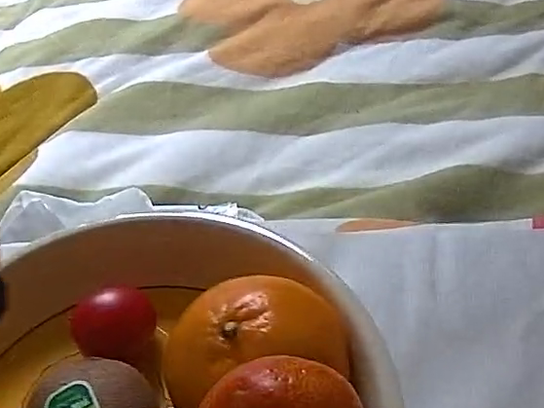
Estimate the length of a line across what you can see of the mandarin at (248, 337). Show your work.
Real size ~ 5.9 cm
Endpoints: (163, 357), (340, 316)
Size in pixels = sqrt((340 - 163)**2 + (357 - 316)**2) = 182 px
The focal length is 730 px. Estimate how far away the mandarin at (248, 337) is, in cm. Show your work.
Depth = focal length * real size / size in pixels = 730 * 5.9 / 182 = 23.7 cm
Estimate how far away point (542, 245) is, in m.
0.287
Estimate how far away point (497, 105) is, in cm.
60.5
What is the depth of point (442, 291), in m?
0.285
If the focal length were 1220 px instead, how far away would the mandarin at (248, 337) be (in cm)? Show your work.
Depth = focal length * real size / size in pixels = 1220 * 5.9 / 182 = 39.5 cm
